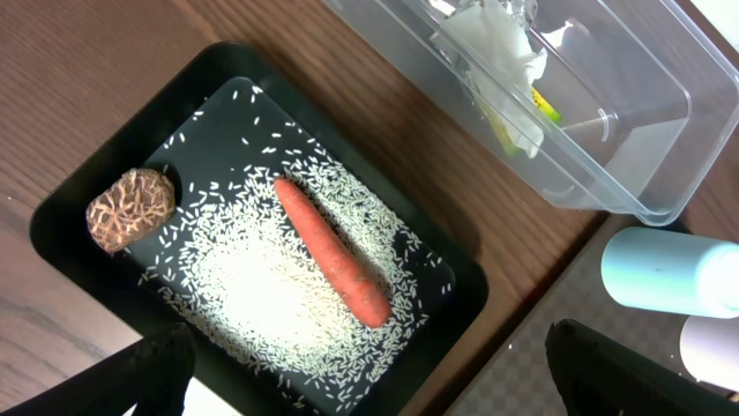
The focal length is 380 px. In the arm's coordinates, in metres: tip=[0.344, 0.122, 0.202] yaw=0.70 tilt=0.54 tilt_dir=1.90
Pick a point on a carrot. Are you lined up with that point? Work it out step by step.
Carrot: pixel (355, 287)
Going straight down, the gripper lands at: (315, 263)
Error right in the picture ≈ 0.029 m
Error up in the picture ≈ -0.017 m
Picture right, in the arm's axes = (cos(yaw), sin(yaw)) = (cos(0.70), sin(0.70)) = (0.765, 0.644)
Picture up, in the arm's axes = (-sin(yaw), cos(yaw)) = (-0.644, 0.765)
Move = error right * picture right + error up * picture up = 0.029 * (0.765, 0.644) + (-0.017) * (-0.644, 0.765) = (0.033, 0.006) m
Target = tip + move = (0.344, 0.122) + (0.033, 0.006) = (0.377, 0.128) m
Length of the move = sqrt(0.033^2 + 0.006^2) = 0.034 m
Lined up (within 0.02 m)? 0.034 >= 0.02, so no
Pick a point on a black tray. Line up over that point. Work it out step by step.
Black tray: pixel (104, 273)
Going straight down, the gripper lands at: (315, 263)
Error right in the picture ≈ -0.148 m
Error up in the picture ≈ -0.007 m
Picture right, in the arm's axes = (cos(yaw), sin(yaw)) = (cos(0.70), sin(0.70)) = (0.765, 0.644)
Picture up, in the arm's axes = (-sin(yaw), cos(yaw)) = (-0.644, 0.765)
Move = error right * picture right + error up * picture up = -0.148 * (0.765, 0.644) + (-0.007) * (-0.644, 0.765) = (-0.109, -0.101) m
Target = tip + move = (0.344, 0.122) + (-0.109, -0.101) = (0.235, 0.021) m
Length of the move = sqrt((-0.109)^2 + (-0.101)^2) = 0.149 m
Lined up before moving (within 0.02 m)? 0.149 >= 0.02, so no
